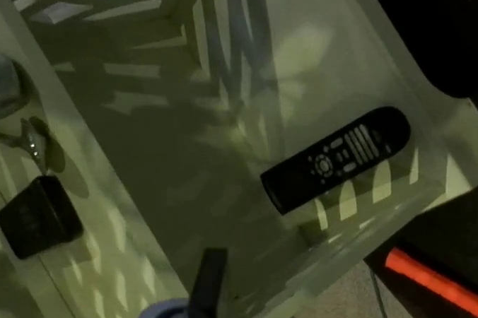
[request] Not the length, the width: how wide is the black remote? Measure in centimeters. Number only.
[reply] 5.4
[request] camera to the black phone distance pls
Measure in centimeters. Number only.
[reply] 39.6
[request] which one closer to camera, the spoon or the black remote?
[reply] spoon
